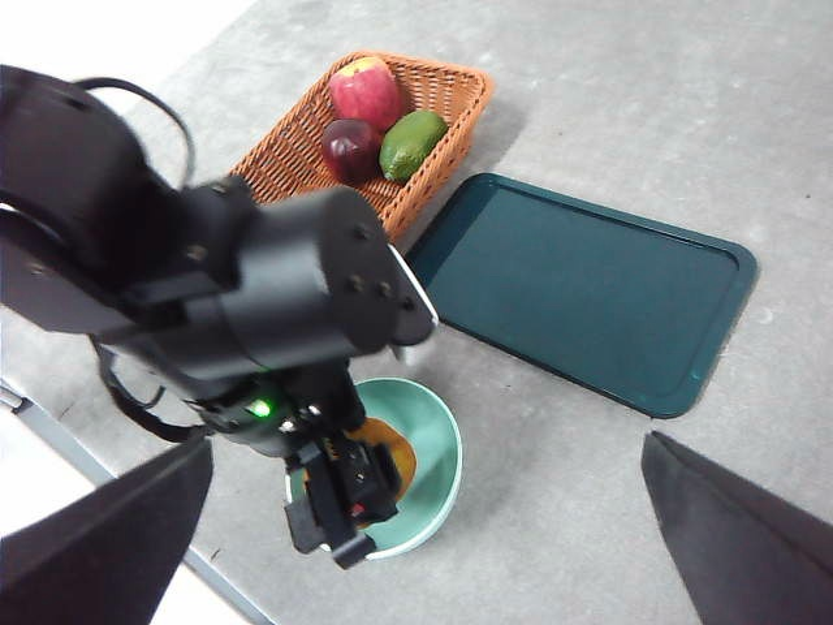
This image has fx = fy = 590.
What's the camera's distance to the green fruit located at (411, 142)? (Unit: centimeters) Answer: I'd estimate 54 centimeters.
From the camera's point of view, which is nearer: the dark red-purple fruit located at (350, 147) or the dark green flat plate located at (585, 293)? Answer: The dark green flat plate is in front.
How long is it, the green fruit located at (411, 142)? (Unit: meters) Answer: It's 0.08 meters long.
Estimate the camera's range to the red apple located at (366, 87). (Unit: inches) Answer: About 23 inches from the camera.
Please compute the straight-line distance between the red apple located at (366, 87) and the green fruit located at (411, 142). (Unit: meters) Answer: Approximately 0.09 meters.
